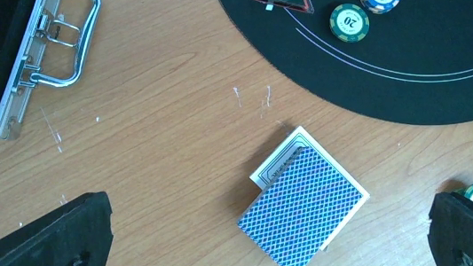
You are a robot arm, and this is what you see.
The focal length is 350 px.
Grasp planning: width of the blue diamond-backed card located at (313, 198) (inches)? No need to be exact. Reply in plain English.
About 4 inches, judging by the image.

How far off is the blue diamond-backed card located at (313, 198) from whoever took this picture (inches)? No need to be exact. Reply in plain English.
Looks like 11 inches.

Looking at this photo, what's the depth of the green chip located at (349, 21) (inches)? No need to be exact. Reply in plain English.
I'd estimate 14 inches.

